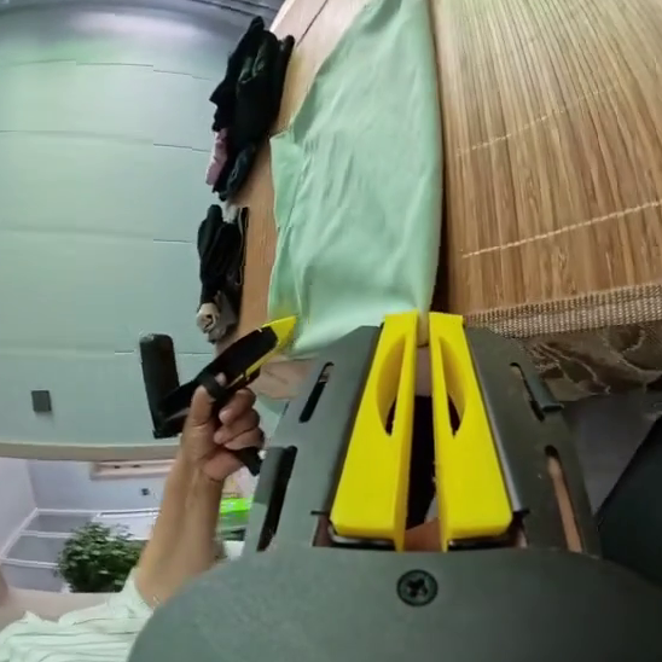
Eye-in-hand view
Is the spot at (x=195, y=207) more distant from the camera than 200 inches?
No
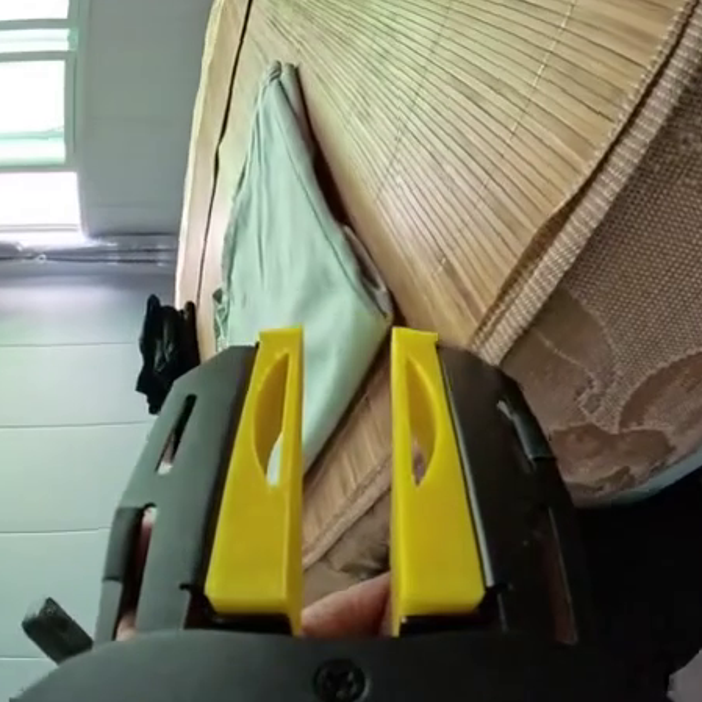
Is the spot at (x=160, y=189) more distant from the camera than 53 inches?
Yes
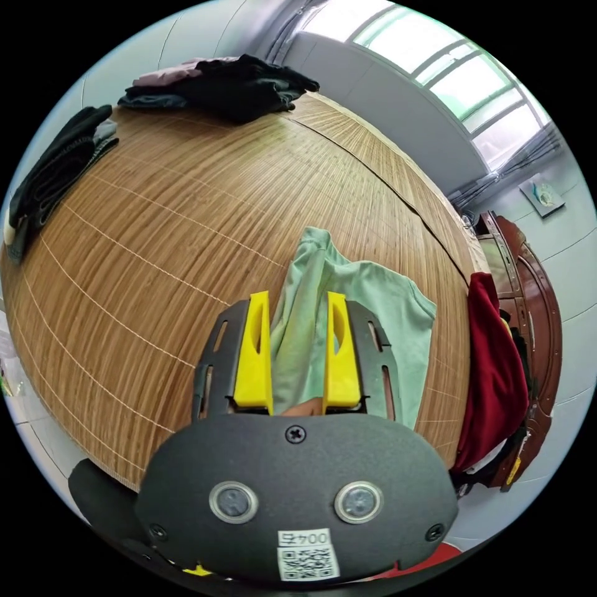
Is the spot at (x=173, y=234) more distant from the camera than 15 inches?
No
